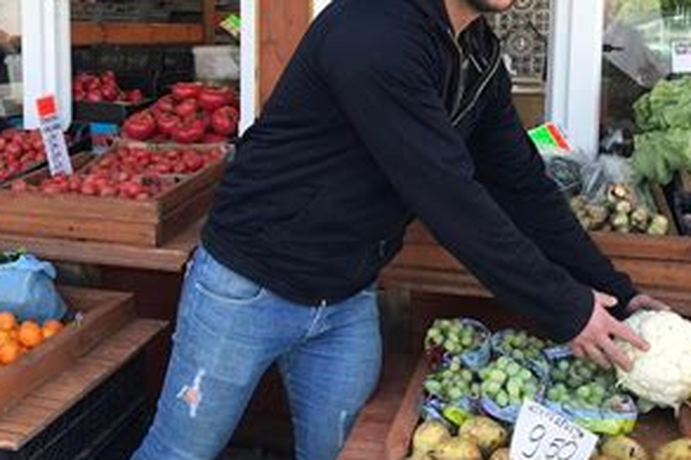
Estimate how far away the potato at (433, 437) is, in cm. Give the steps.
Endpoints: (412, 453), (447, 425)
Physical span ≈ 9.1 cm
Span in pixels = √((447 - 412)² + (453 - 425)²) = 45 px
Focal length ≈ 910 px
Distance = focal length · physical span / span in pixels = 910 · 9.1 / 45 = 184.0 cm
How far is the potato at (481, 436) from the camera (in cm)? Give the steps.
Endpoints: (466, 419), (503, 447)
Physical span ≈ 9.5 cm
Span in pixels = √((503 - 466)² + (447 - 419)²) = 46 px
Distance = focal length · physical span / span in pixels = 910 · 9.5 / 46 = 187.9 cm
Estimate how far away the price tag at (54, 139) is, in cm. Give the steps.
Endpoints: (43, 94), (62, 175)
Physical span ≈ 31.3 cm
Span in pixels = √((62 - 43)² + (175 - 94)²) = 83 px
Distance = focal length · physical span / span in pixels = 910 · 31.3 / 83 = 343.2 cm
